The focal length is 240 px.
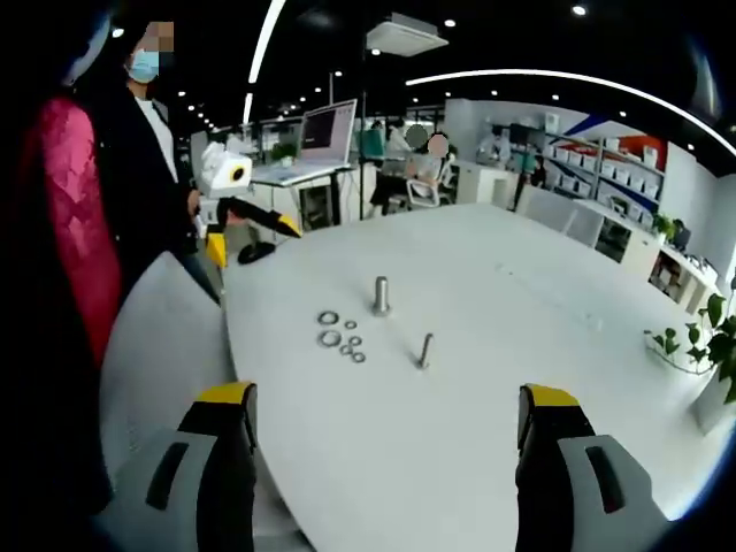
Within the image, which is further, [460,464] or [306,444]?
[306,444]

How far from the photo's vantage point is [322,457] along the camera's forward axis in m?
0.205

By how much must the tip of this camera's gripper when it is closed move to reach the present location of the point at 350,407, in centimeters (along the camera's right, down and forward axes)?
(-3.8, 8.8, 13.6)

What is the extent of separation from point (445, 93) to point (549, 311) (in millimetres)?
4975

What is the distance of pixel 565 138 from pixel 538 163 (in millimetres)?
949

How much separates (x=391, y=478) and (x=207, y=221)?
38.0 centimetres

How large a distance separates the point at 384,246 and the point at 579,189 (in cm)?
450.9

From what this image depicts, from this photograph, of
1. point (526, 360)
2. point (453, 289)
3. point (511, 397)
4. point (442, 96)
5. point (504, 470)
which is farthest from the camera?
point (442, 96)

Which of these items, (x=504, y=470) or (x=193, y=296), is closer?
(x=504, y=470)

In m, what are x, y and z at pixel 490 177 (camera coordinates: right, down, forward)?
(1.530, -1.423, 2.891)

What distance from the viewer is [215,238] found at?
25.5cm

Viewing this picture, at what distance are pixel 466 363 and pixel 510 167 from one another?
13.207 ft

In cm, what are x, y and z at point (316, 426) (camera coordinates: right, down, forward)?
(-7.1, 16.5, 23.7)

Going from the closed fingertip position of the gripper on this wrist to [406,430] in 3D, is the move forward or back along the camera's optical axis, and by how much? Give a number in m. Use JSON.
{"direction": "forward", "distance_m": 0.110}

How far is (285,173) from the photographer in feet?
2.504

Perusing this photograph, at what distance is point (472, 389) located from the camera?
0.915 ft

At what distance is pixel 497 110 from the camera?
3.257 metres

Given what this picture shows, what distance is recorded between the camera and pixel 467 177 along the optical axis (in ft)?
9.744

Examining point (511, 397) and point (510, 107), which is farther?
point (510, 107)

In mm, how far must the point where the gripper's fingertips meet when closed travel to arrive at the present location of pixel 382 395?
171

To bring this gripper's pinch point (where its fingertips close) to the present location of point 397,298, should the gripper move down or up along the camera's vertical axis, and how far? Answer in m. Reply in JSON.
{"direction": "up", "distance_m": 0.030}

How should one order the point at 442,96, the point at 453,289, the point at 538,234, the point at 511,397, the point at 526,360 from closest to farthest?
the point at 511,397 < the point at 526,360 < the point at 453,289 < the point at 538,234 < the point at 442,96

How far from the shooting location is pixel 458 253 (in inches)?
24.04

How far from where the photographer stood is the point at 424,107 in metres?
3.901

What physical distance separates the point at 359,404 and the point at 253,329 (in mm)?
222

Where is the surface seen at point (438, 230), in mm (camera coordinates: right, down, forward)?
(190, -161, 749)

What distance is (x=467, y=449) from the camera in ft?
0.688
